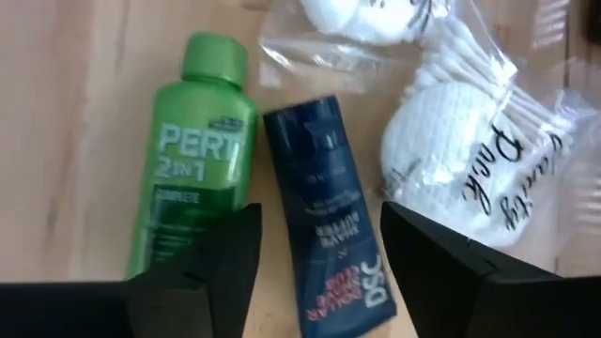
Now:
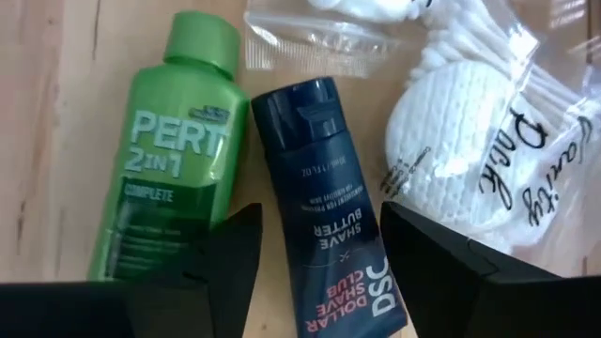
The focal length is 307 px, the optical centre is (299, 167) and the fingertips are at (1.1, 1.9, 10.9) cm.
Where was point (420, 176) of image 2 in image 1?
[410, 183]
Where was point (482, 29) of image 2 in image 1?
[469, 54]
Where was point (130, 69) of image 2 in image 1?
[151, 83]
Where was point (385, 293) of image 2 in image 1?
[378, 287]
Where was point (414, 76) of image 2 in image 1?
[408, 93]
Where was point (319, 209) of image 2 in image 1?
[321, 212]
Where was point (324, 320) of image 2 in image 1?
[323, 310]
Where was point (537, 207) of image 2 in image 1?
[513, 213]
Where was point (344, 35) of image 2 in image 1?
[346, 56]
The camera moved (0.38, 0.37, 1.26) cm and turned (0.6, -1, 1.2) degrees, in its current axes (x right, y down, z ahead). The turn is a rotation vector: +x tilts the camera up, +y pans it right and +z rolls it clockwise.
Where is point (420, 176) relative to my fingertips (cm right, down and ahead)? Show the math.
Match in image 1: (410, 183)
Lens distortion: small
Corrected for the turn = (410, 183) rotated by (-0.6, 1, -1.2) degrees = (417, 184)
Disparity in y = 184 - 176 = 8 px, too small to triangulate
Depth by eye ≈ 10.4 cm
Right of the camera = (x - centre x) × depth / focal length = (420 - 299) × 10.4 / 307 = 4.1 cm
Down from the camera = (y - centre y) × depth / focal length = (176 - 167) × 10.4 / 307 = 0.3 cm
From the fingertips = (right, down, depth) - fingertips = (4.1, 0.3, 10.4) - (1.1, 1.9, 10.9) = (3.0, -1.6, -0.5) cm
If I closed now, would that point be between the fingertips? maybe
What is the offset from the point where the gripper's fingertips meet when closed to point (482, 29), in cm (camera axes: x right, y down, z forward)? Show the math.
Match in image 1: (469, 54)
Lens distortion: small
Corrected for the turn = (469, 54) rotated by (-0.6, 1, -1.2) degrees = (473, 53)
Disparity in y = 53 - 29 = 24 px
Pixels from centre = 53 - 167 = -114 px
Depth = (focal length × move down - pixels from centre × move ahead) / disparity = (307 × 0.37 - (-114) × 1.26) / 24 = (113.59 - (-143.64)) / 24 = 257.23 / 24 = 10.7 cm
Right of the camera = (x - centre x) × depth / focal length = (482 - 299) × 10.7 / 307 = 6.4 cm
Down from the camera = (y - centre y) × depth / focal length = (29 - 167) × 10.7 / 307 = -4.8 cm
From the fingertips = (right, down, depth) - fingertips = (6.4, -4.8, 10.7) - (1.1, 1.9, 10.9) = (5.3, -6.7, -0.2) cm
If I closed now, would that point be between the fingertips? no
